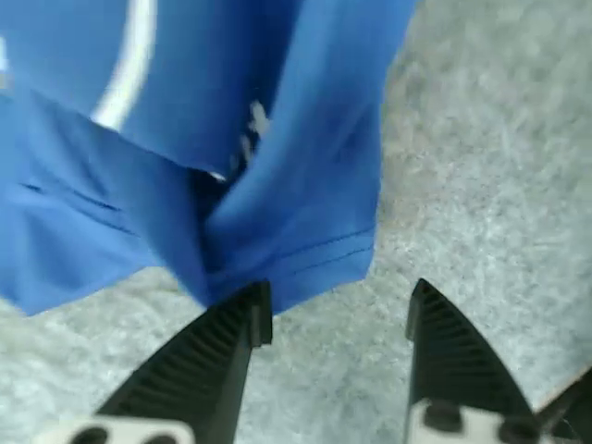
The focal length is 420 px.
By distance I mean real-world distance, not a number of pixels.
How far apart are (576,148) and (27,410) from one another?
26.0 centimetres

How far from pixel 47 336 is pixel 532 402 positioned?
0.721ft

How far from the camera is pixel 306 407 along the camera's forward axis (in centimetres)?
19.5

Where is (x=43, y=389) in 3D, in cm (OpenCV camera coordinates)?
(-11.5, 7.7, 19.2)

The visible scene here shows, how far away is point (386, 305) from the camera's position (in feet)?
0.58

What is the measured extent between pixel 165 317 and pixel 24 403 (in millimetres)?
86

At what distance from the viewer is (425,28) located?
140mm

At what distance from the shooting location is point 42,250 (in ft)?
0.50

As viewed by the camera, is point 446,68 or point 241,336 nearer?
point 241,336

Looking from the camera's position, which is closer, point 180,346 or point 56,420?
point 180,346

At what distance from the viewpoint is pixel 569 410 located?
19.3 cm

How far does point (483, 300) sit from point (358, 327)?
53 mm

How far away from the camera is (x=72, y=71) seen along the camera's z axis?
0.269 ft

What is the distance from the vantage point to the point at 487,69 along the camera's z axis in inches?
5.67

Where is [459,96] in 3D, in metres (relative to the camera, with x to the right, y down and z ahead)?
(0.058, -0.044, 0.147)

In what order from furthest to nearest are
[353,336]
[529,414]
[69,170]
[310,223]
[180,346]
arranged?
1. [353,336]
2. [310,223]
3. [69,170]
4. [180,346]
5. [529,414]

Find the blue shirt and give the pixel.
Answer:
[278, 139]

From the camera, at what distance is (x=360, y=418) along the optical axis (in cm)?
19.7
